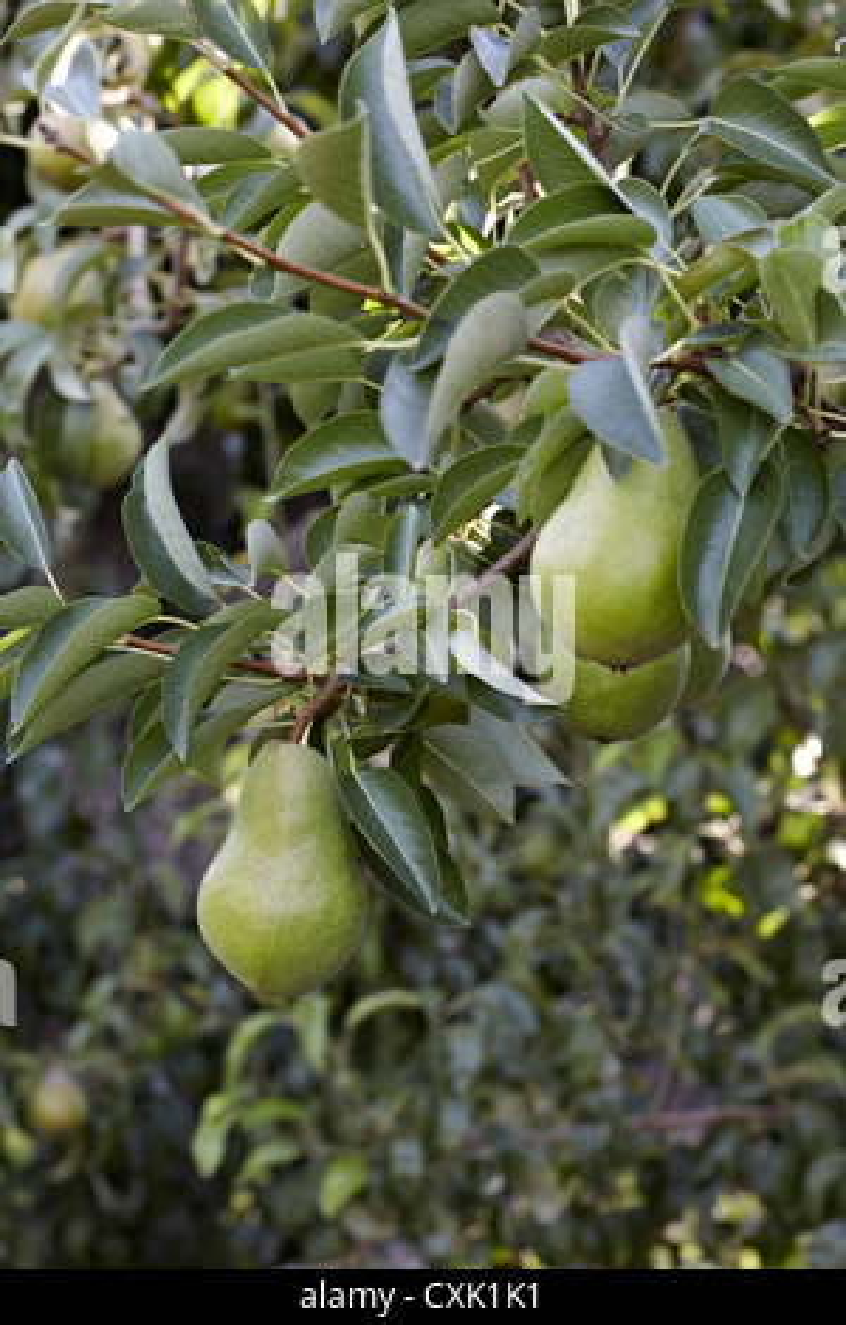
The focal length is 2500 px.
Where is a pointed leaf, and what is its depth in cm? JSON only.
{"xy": [258, 345], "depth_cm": 89.4}
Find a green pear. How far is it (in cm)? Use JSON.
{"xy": [286, 878], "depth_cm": 106.4}
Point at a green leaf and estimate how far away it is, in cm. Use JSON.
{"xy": [390, 131], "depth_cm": 91.0}
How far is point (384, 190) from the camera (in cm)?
90.7
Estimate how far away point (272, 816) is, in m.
1.069
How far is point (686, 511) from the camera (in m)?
0.955
